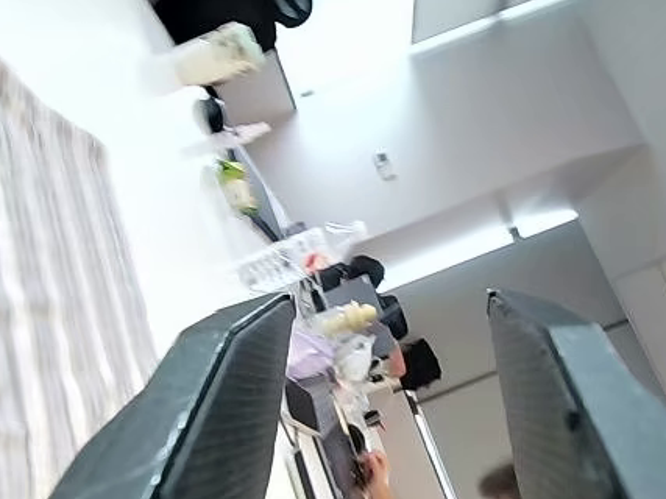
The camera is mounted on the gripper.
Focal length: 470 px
Out of pixel x=13, y=142 and pixel x=237, y=164, closest to the camera is pixel x=13, y=142.
A straight line from pixel x=247, y=325 to pixel x=312, y=498 would be 64.4 centimeters long.
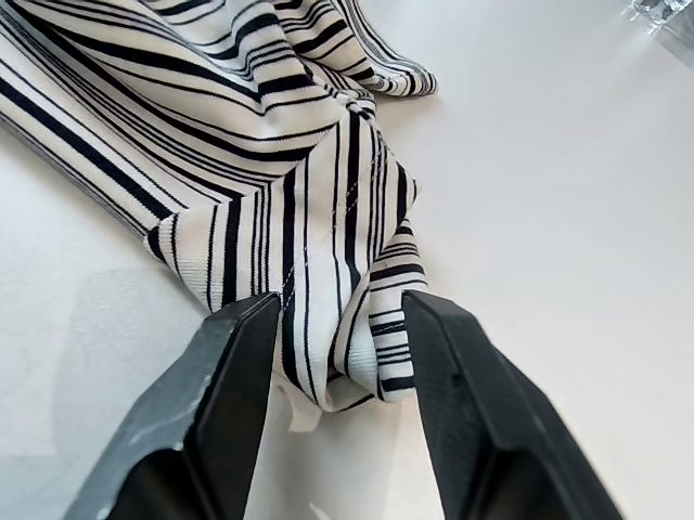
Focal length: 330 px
Out of pixel x=47, y=468 and pixel x=52, y=198, closest to the camera is pixel x=47, y=468.
A straight line from pixel x=47, y=468 to pixel x=427, y=115 would be 22.2 centimeters long.
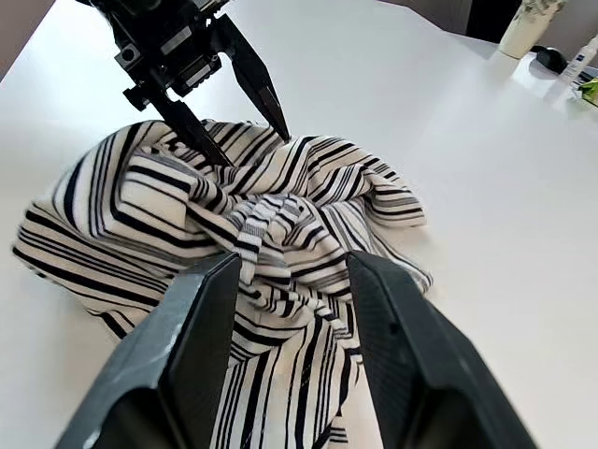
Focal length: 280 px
Out of pixel x=275, y=105 and pixel x=146, y=241, closest to the camera is pixel x=146, y=241.
A straight line from pixel x=146, y=241 to pixel x=275, y=105 would be 11.7 centimeters long.
